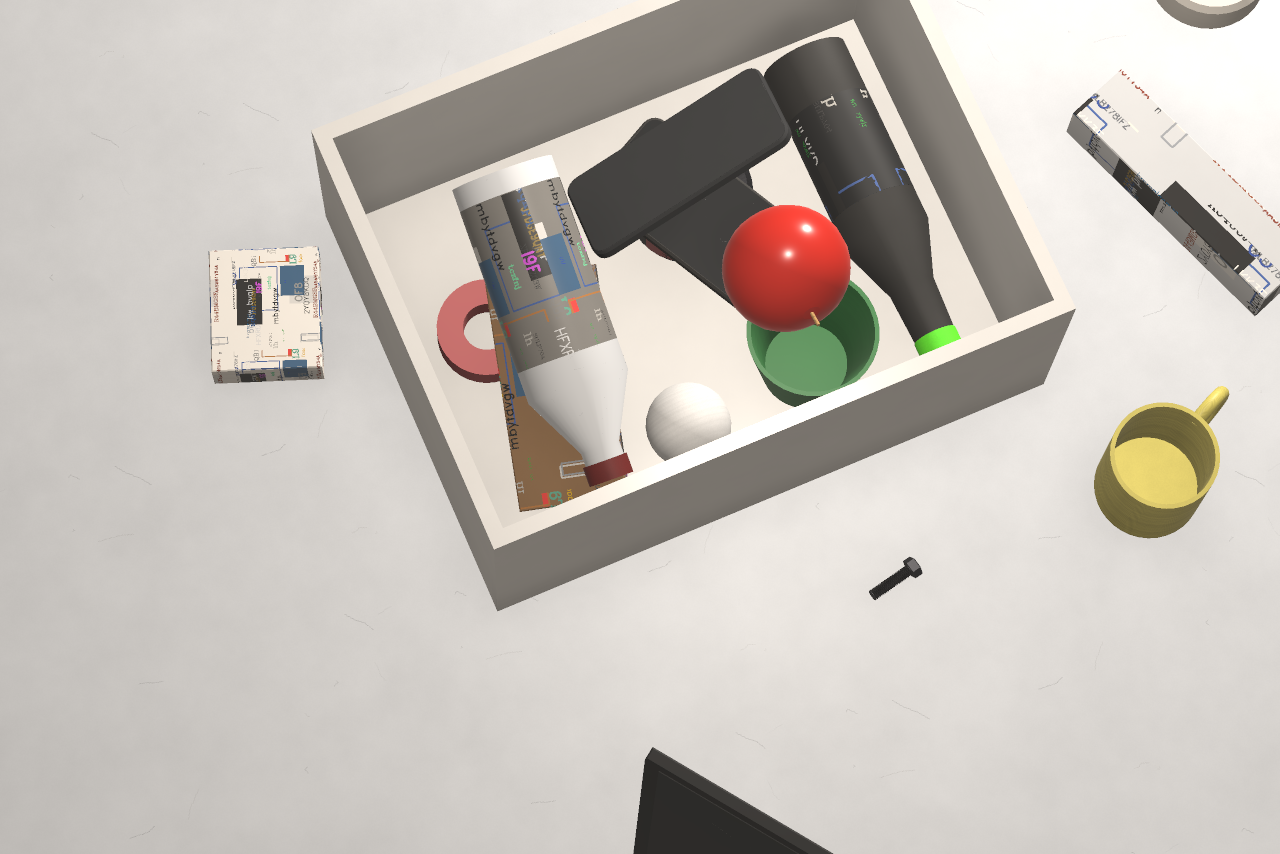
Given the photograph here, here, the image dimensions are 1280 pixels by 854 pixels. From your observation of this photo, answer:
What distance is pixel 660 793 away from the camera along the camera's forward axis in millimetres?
2146

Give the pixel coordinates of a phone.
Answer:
(678, 163)

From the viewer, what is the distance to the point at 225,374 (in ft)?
8.566

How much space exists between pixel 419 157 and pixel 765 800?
483mm

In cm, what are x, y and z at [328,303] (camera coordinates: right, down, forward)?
(-21.1, -8.3, 264.8)

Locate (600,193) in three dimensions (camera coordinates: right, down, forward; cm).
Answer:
(-2.6, -15.3, 256.0)

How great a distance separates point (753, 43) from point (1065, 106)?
22.2 centimetres

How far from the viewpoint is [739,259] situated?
2.500 metres

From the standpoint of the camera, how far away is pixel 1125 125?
265.5 cm

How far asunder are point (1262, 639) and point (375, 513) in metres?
0.595

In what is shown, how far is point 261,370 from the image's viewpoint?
102.61 inches

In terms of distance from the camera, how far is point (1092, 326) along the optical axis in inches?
104.57

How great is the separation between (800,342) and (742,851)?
0.561m

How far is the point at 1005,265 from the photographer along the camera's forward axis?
8.430ft

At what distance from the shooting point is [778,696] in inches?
101.64

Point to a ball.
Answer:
(686, 419)
